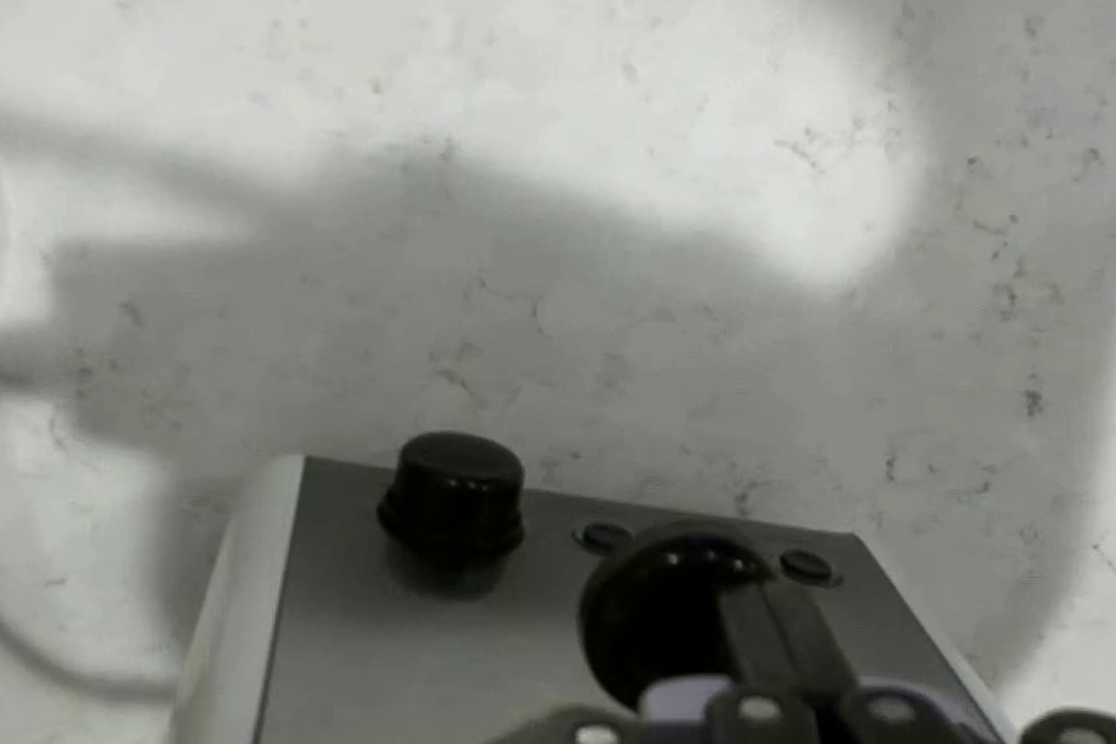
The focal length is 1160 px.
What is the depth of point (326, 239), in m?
0.254
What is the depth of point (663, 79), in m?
0.247
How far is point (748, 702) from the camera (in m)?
0.128
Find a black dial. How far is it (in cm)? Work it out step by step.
Pixel: (456, 507)
Edge pixels: (380, 503), (522, 503)
Size in the image = 522 − 380 = 142 px
Physical size ≈ 3.0 cm
Depth = focal length × physical size / size in the image = 1160 × 3.0 / 142 = 24.5 cm
